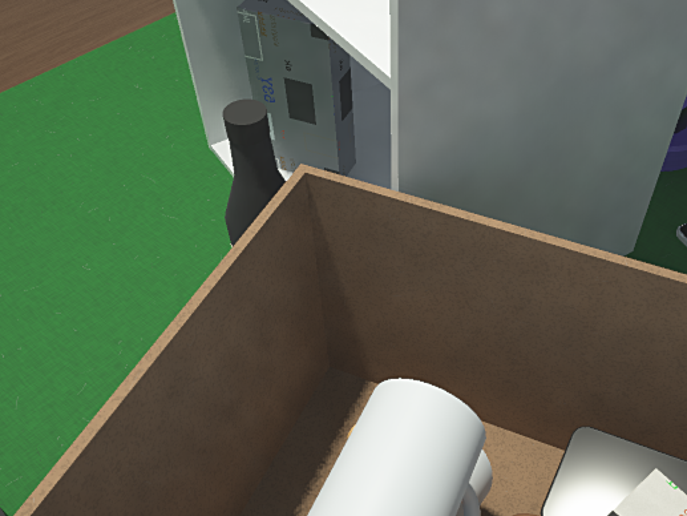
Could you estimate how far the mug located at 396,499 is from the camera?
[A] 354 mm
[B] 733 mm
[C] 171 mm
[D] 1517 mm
A
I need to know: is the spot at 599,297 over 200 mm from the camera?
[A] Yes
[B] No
A
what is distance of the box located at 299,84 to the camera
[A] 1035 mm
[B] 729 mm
B
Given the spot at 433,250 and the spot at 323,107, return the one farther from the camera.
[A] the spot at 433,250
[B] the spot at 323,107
B
